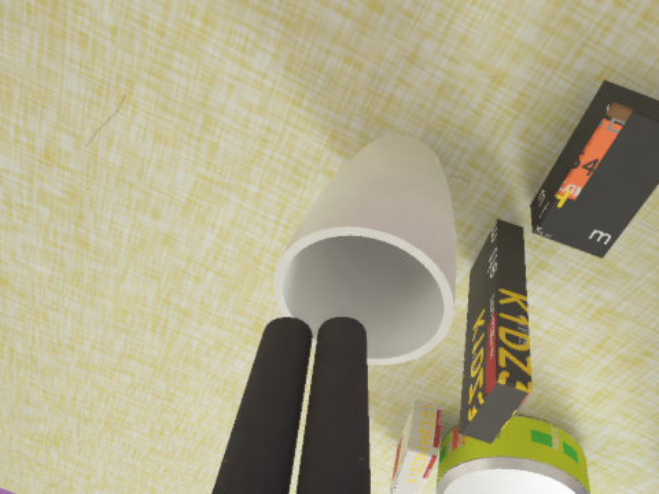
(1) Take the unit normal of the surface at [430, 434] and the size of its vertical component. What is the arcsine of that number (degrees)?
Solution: 0
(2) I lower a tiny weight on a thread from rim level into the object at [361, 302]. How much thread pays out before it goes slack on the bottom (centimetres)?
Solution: 8
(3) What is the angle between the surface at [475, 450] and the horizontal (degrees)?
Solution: 90
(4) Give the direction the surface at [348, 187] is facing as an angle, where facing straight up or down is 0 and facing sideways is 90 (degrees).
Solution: 86
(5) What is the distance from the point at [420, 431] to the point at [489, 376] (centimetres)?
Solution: 14
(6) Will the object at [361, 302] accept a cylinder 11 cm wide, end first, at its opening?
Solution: No.
